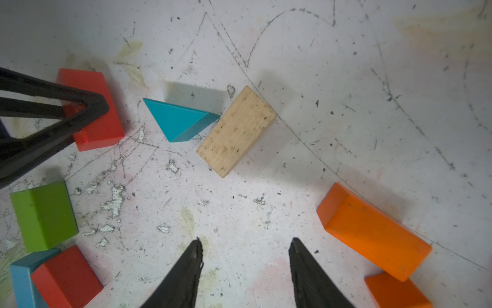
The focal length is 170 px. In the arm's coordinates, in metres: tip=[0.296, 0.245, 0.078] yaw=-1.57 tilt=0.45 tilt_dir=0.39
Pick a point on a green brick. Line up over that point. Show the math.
Green brick: pixel (44, 215)
Spot straight below the gripper: (257, 207)
Offset right in the image: about -0.217 m
Offset up in the image: about -0.018 m
Image right, in the arm's axes = (cos(yaw), sin(yaw)) = (cos(-1.57), sin(-1.57)) = (0.001, -1.000)
Image up, in the arm's axes = (-sin(yaw), cos(yaw)) = (1.000, 0.001)
Move = offset right * image right + offset up * image up = -0.217 * (0.001, -1.000) + (-0.018) * (1.000, 0.001) = (-0.018, 0.217) m
Goal = tip + move = (0.296, 0.245) + (-0.018, 0.217) = (0.278, 0.462) m
Length of the move = sqrt((-0.018)^2 + 0.217^2) = 0.218 m
Lined up already (within 0.02 m)? 0.218 >= 0.02, so no
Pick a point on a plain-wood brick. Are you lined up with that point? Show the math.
Plain-wood brick: pixel (237, 130)
Spot straight below the gripper: (257, 207)
Offset right in the image: about -0.012 m
Offset up in the image: about 0.063 m
Image right, in the arm's axes = (cos(yaw), sin(yaw)) = (cos(-1.57), sin(-1.57)) = (0.001, -1.000)
Image up, in the arm's axes = (-sin(yaw), cos(yaw)) = (1.000, 0.001)
Move = offset right * image right + offset up * image up = -0.012 * (0.001, -1.000) + 0.063 * (1.000, 0.001) = (0.063, 0.012) m
Goal = tip + move = (0.296, 0.245) + (0.063, 0.012) = (0.359, 0.257) m
Length of the move = sqrt(0.063^2 + 0.012^2) = 0.064 m
Lined up (within 0.02 m)? 0.064 >= 0.02, so no
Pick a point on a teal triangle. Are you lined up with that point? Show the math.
Teal triangle: pixel (178, 119)
Spot straight below the gripper: (257, 207)
Offset right in the image: about -0.058 m
Offset up in the image: about 0.070 m
Image right, in the arm's axes = (cos(yaw), sin(yaw)) = (cos(-1.57), sin(-1.57)) = (0.001, -1.000)
Image up, in the arm's axes = (-sin(yaw), cos(yaw)) = (1.000, 0.001)
Move = offset right * image right + offset up * image up = -0.058 * (0.001, -1.000) + 0.070 * (1.000, 0.001) = (0.070, 0.058) m
Goal = tip + move = (0.296, 0.245) + (0.070, 0.058) = (0.366, 0.303) m
Length of the move = sqrt(0.070^2 + 0.058^2) = 0.091 m
Lined up (within 0.02 m)? 0.091 >= 0.02, so no
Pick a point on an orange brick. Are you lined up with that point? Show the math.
Orange brick: pixel (372, 229)
Spot straight below the gripper: (257, 207)
Offset right in the image: about 0.080 m
Offset up in the image: about 0.002 m
Image right, in the arm's axes = (cos(yaw), sin(yaw)) = (cos(-1.57), sin(-1.57)) = (0.001, -1.000)
Image up, in the arm's axes = (-sin(yaw), cos(yaw)) = (1.000, 0.001)
Move = offset right * image right + offset up * image up = 0.080 * (0.001, -1.000) + 0.002 * (1.000, 0.001) = (0.002, -0.080) m
Goal = tip + move = (0.296, 0.245) + (0.002, -0.080) = (0.298, 0.165) m
Length of the move = sqrt(0.002^2 + (-0.080)^2) = 0.080 m
Lined up (within 0.02 m)? 0.080 >= 0.02, so no
